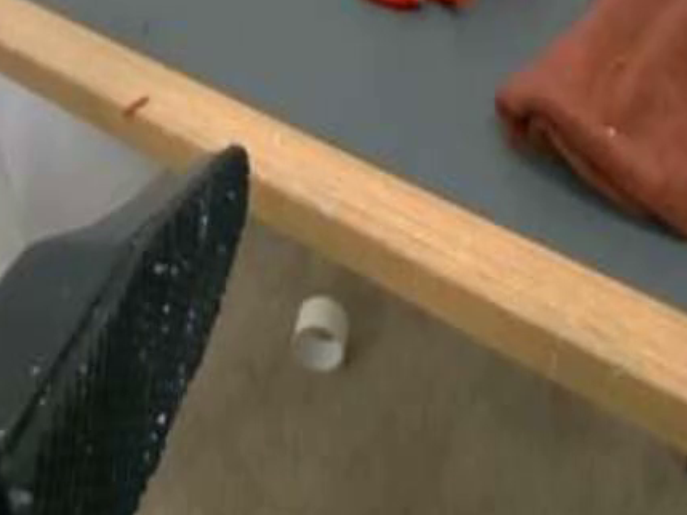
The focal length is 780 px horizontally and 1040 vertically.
is the spot at pixel column 471, row 63 behind the folded brick-red towel at column 670, row 63 depth-wise
Format: JSON Answer: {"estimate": true}
Depth to the spot at pixel column 626, row 221, please. Answer in metres. A rough figure will do. Format: JSON Answer: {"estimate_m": 0.33}
Checking: how far is the spot at pixel column 452, row 445 from the folded brick-red towel at column 670, row 63? Answer in metres. A rough figure will do. Format: JSON Answer: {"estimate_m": 0.92}
What distance is the spot at pixel column 204, row 103 from the camera at? Answer in metres. A rough figure will do. Format: JSON Answer: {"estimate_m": 0.45}
How far into the scene is the spot at pixel column 421, row 48, counting from the camera? Answer in metres. A rough figure will do. Format: JSON Answer: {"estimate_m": 0.44}
Distance to the spot at pixel column 247, row 375 exceeds distance to the spot at pixel column 636, row 176 by how much? Answer in metres. A rough figure will do. Format: JSON Answer: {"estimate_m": 1.07}
Could you estimate how far the spot at pixel column 452, row 445 is from the camera? Answer in metres. A rough figure will do. Format: JSON Answer: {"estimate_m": 1.23}
How far are the spot at pixel column 626, row 221 and the spot at pixel column 471, row 63 from each other? Answer in metres. A rough figure will do. Format: JSON Answer: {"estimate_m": 0.13}
